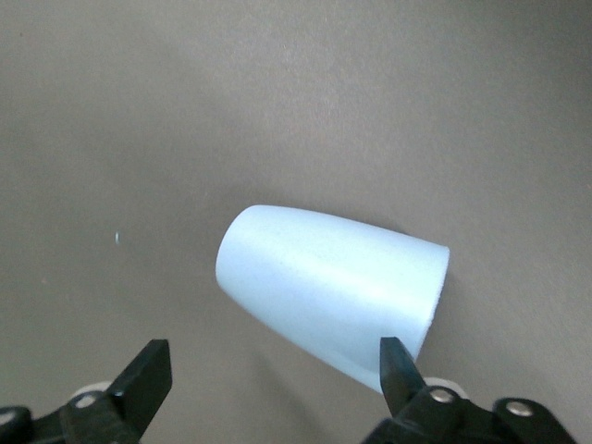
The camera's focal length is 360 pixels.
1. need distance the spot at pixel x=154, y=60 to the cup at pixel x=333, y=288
8.5 inches
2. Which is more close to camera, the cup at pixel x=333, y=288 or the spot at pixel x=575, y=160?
the cup at pixel x=333, y=288
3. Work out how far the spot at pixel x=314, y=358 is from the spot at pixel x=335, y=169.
4.8 inches
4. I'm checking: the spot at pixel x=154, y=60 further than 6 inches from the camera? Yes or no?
yes
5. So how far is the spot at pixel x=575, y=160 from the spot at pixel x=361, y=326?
6.0 inches
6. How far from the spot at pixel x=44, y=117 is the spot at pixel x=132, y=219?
4.6 inches
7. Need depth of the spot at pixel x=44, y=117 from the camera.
11.2 inches
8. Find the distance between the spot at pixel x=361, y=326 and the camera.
6.2 inches
